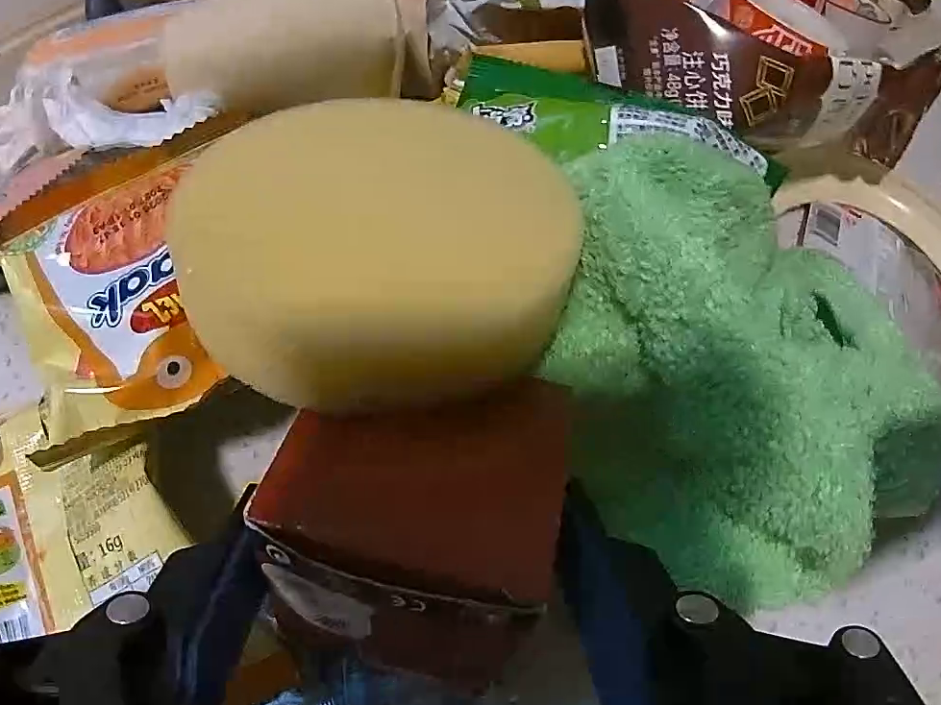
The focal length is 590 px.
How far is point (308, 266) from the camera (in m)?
0.101
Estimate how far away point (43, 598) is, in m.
0.112
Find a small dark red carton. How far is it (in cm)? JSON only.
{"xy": [421, 498], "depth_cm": 9.6}
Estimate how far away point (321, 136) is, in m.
0.131
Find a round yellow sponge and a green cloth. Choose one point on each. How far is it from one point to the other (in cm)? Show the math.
Round yellow sponge: at (373, 248), depth ≈ 10.4 cm
Green cloth: at (719, 344), depth ≈ 11.2 cm
Gap across the image ≈ 7.3 cm
Depth gap = 11.2 - 10.4 = 0.8 cm
Distance = sqrt(gap across the image^2 + depth gap^2) = sqrt(7.3^2 + 0.8^2) = 7.3 cm
